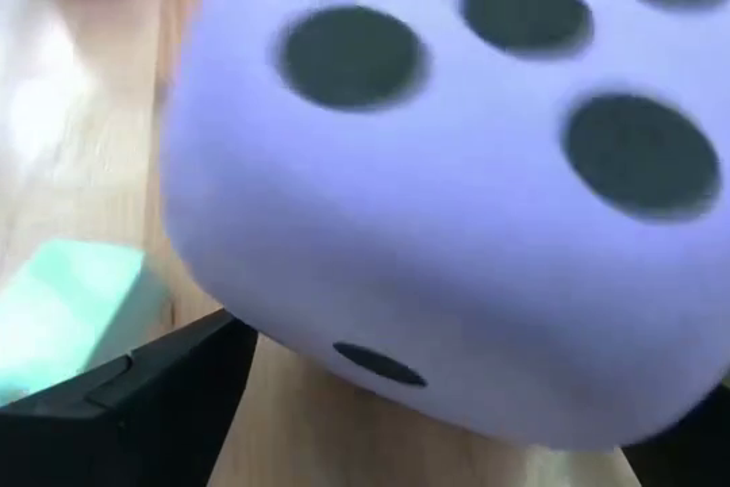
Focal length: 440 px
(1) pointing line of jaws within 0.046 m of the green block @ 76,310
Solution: no
